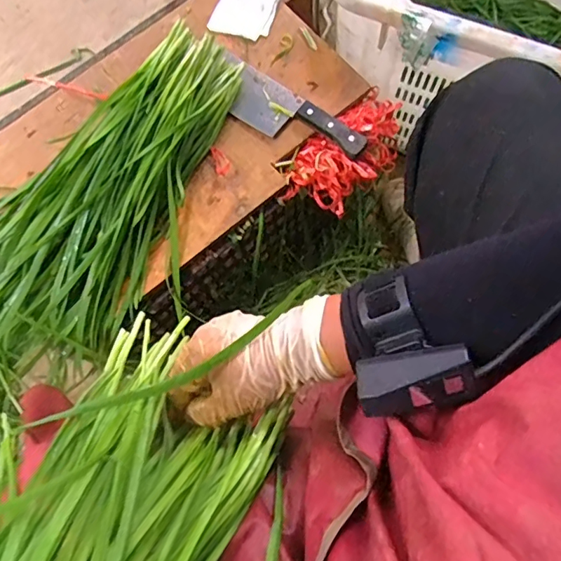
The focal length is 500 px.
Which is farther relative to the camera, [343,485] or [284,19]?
[284,19]

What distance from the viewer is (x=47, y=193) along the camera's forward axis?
0.57m

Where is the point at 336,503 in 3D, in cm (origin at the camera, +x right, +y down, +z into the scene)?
(3.6, 14.6, 32.4)

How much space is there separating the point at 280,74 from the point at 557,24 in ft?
2.27

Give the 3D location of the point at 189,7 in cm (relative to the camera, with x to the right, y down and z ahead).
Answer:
(-13.0, -39.1, 71.0)

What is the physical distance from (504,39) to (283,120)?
279 millimetres

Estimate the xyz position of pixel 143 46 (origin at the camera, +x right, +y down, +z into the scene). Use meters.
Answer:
(-0.191, -0.326, 0.690)

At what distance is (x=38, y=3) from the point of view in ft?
3.57

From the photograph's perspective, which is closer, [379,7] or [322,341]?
[322,341]

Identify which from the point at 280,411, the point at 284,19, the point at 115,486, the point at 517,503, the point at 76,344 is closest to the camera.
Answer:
the point at 517,503

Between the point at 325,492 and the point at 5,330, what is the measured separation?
0.41m

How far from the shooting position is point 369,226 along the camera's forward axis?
90.6 centimetres

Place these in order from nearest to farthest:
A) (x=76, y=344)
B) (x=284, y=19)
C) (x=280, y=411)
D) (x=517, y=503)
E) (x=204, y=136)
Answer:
(x=517, y=503) → (x=280, y=411) → (x=76, y=344) → (x=204, y=136) → (x=284, y=19)

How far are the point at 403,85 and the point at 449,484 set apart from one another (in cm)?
65.8

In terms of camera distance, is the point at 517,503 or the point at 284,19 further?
the point at 284,19

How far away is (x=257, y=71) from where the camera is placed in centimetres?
66.2

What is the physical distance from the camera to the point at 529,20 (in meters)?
0.99

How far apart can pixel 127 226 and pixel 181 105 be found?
0.16m

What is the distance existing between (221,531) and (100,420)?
0.12m

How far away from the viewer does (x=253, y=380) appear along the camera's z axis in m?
0.37

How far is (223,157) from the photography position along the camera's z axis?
62.8 centimetres

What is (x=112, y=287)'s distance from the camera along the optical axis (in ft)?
1.89

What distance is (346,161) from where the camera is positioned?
2.004ft
